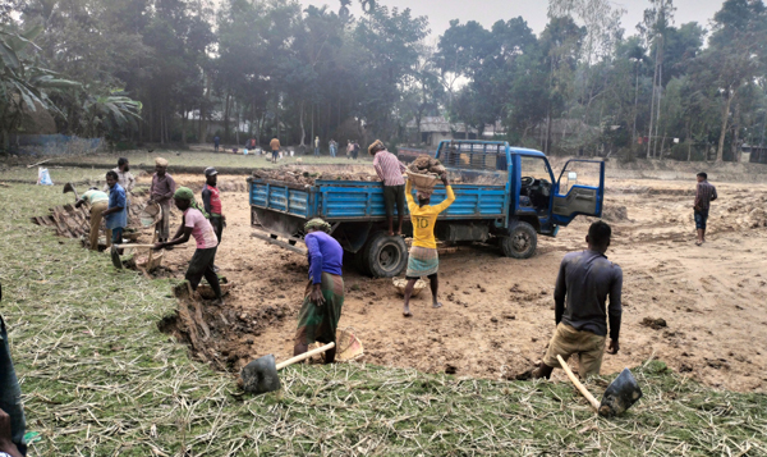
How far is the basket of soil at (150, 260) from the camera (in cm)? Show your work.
Opposite edges: (134, 261), (163, 252)
True size ~ 39.8 cm
Size in pixels = sqrt((163 - 134)**2 + (261 - 252)**2) = 30 px
Focal length ~ 500 px
Depth = focal length * true size / size in pixels = 500 * 39.8 / 30 = 663.3 cm
